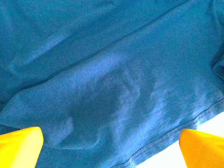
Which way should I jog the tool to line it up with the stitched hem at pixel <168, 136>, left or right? right
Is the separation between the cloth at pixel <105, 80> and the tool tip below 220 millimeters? yes
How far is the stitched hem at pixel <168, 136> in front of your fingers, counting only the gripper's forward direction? 2.9 inches
